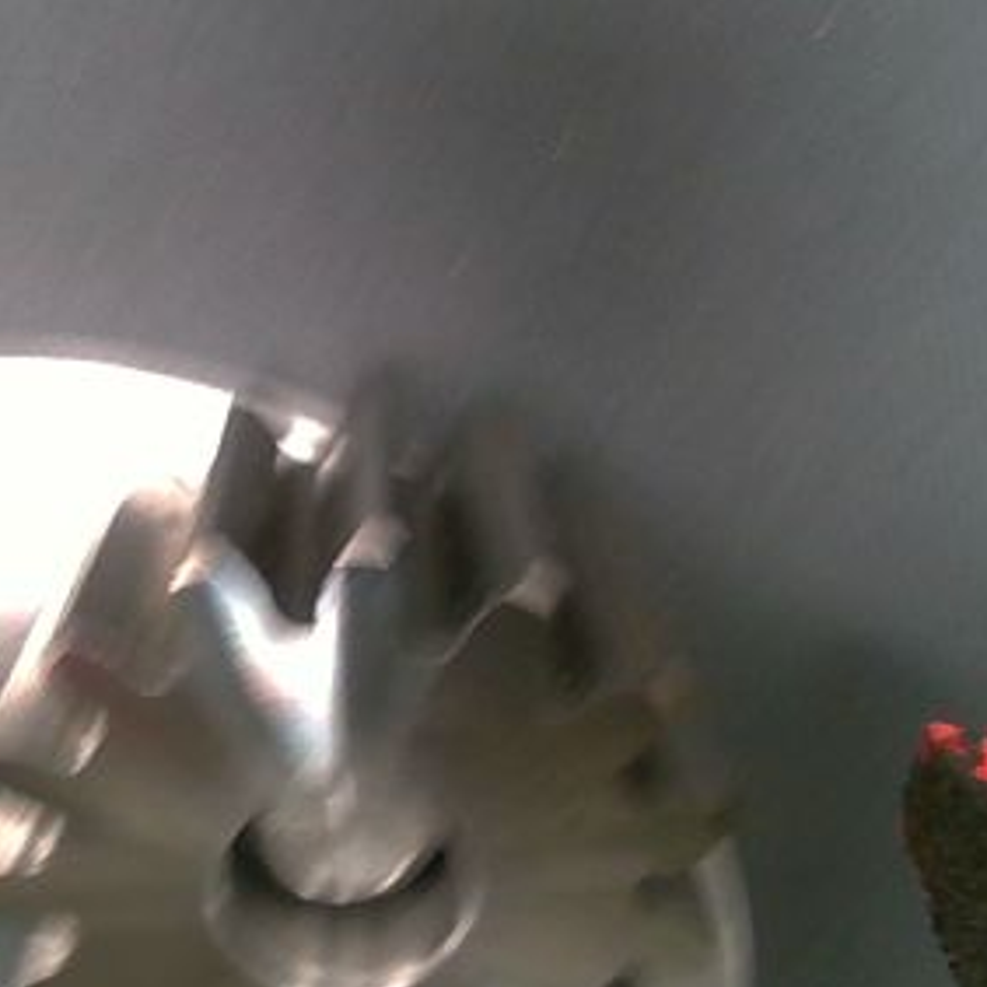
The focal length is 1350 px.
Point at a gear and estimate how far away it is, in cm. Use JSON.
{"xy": [334, 827], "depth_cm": 8.6}
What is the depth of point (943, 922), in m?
0.101
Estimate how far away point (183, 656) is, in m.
0.081
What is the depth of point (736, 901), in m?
0.129
